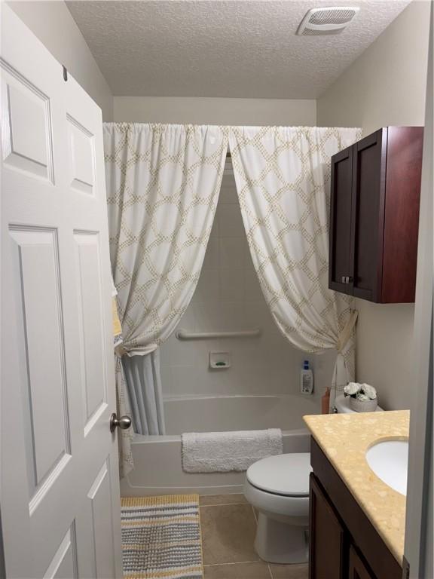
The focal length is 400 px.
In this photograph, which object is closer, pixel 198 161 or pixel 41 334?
pixel 41 334

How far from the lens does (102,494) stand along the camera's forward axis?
53.7 inches

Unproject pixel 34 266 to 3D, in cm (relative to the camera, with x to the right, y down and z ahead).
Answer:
(-39, -5, 87)

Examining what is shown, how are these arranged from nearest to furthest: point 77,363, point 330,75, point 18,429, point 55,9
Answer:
point 18,429
point 77,363
point 55,9
point 330,75

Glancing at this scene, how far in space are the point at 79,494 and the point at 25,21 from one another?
1.52 meters

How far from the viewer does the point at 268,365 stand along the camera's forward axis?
3.47 m

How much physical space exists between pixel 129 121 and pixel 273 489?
2530 mm

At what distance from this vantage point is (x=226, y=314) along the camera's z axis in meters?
3.41

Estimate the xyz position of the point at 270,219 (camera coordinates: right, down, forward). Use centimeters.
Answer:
(30, -40, 229)

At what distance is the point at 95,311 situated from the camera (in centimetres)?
130

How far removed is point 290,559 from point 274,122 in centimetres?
277

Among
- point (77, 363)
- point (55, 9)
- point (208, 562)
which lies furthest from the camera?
point (208, 562)

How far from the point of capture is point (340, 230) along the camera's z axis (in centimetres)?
212

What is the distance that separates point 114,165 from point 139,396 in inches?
53.2

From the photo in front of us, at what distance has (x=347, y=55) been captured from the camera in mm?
2271

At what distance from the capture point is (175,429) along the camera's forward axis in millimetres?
3377

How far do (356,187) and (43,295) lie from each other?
4.99ft

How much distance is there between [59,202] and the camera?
1.01m

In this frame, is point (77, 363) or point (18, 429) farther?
point (77, 363)

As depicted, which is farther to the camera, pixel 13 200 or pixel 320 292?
pixel 320 292

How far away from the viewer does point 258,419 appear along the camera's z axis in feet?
11.3

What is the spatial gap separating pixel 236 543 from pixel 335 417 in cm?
114

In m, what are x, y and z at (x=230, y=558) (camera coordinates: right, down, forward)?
(0.07, 1.38, 2.07)
